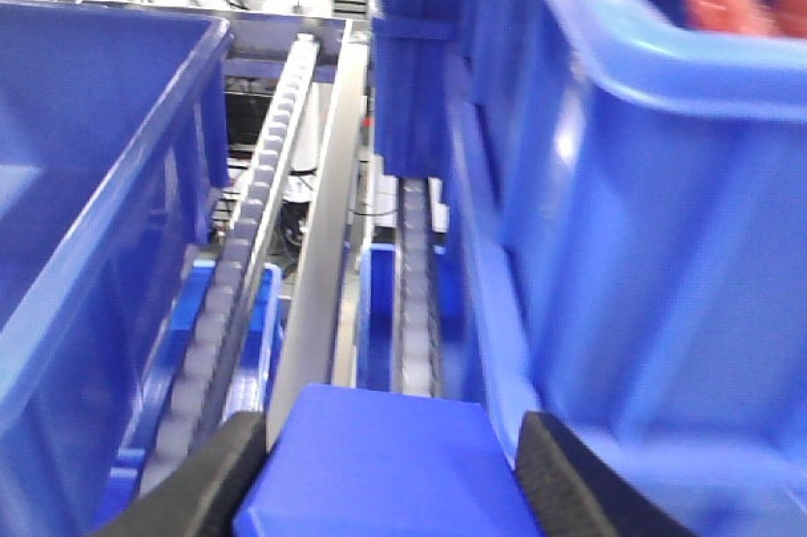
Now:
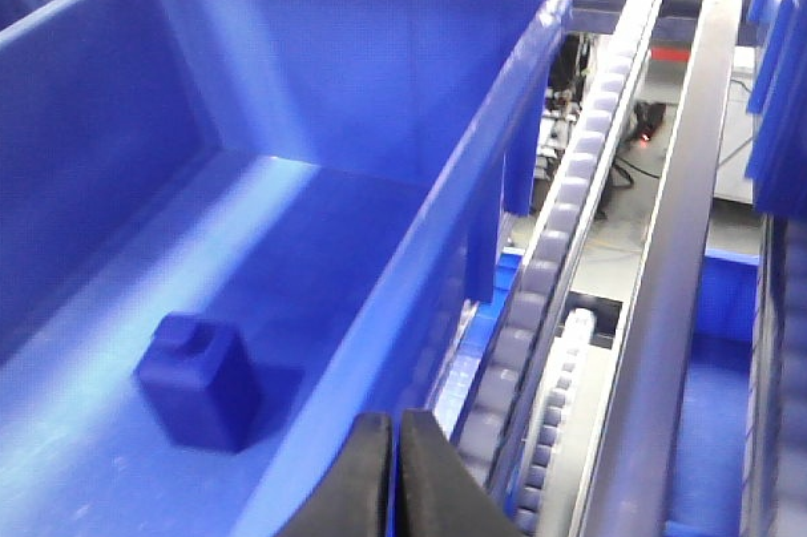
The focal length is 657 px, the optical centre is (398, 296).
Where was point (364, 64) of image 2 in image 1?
[76, 74]
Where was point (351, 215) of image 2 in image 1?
[80, 200]
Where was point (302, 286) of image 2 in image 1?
[43, 252]
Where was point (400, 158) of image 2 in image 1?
[118, 152]
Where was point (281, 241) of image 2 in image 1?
[16, 224]
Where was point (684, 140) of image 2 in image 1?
[336, 132]
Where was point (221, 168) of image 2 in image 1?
out of view
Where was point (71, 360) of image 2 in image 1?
out of view
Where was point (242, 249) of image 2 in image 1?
out of view
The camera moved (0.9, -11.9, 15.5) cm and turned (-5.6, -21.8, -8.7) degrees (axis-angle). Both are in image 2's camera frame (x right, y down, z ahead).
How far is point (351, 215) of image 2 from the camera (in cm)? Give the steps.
In image 1: (80, 200)
Lens distortion: small
Without the rotation = (80, 200) rotated by (5.6, 21.8, 8.7) degrees = (369, 120)
Disparity in y = 120 - 215 = -95 px
Pixels from centre = 120 - 296 = -176 px
Depth = (focal length * move down - pixels from centre * move ahead) / disparity = (657 * (-11.9) - (-176) * 15.5) / (-95) = (-7818.3 - (-2728)) / (-95) = -5090.3 / (-95) = 53.6 cm
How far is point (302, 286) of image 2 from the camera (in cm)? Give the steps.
In image 1: (43, 252)
Lens distortion: small
Without the rotation = (43, 252) rotated by (5.6, 21.8, 8.7) degrees = (333, 165)
Disparity in y = 165 - 286 = -121 px
Pixels from centre = 165 - 296 = -131 px
Depth = (focal length * move down - pixels from centre * move ahead) / disparity = (657 * (-11.9) - (-131) * 15.5) / (-121) = (-7818.3 - (-2030.5)) / (-121) = -5787.8 / (-121) = 47.8 cm
